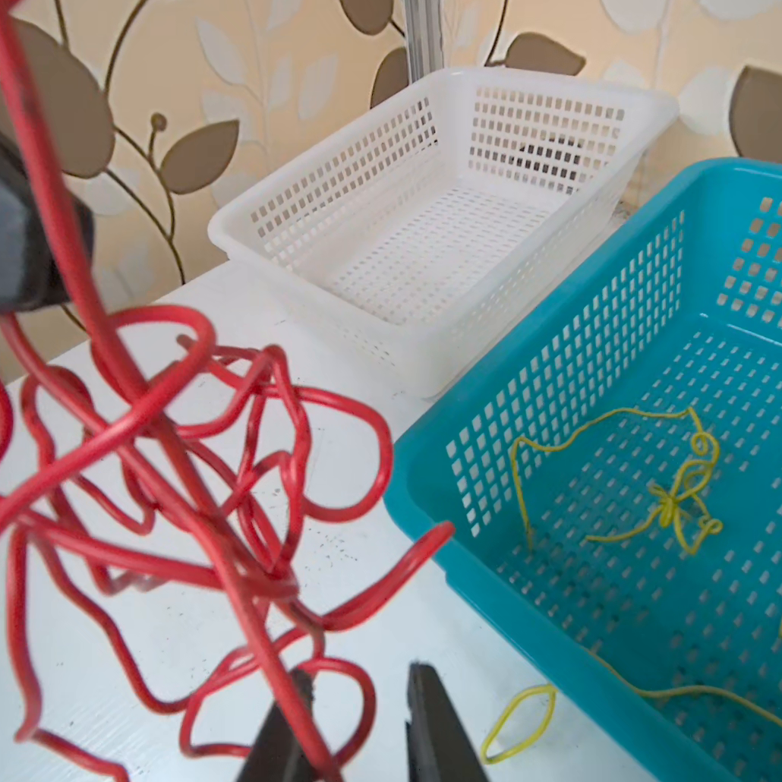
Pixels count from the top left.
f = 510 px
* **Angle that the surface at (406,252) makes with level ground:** 0 deg
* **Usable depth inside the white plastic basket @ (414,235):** 10.1 cm
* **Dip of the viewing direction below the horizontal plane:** 47 deg
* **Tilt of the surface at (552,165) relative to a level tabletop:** 75 deg
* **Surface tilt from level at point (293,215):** 77 deg
